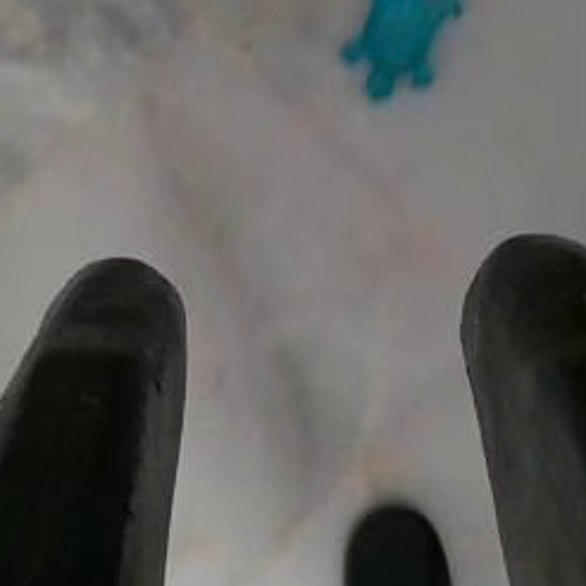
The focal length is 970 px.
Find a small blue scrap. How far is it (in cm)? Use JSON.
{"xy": [403, 34], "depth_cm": 68.3}
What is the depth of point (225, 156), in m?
0.69
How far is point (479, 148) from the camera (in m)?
0.67
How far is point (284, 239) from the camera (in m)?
0.68
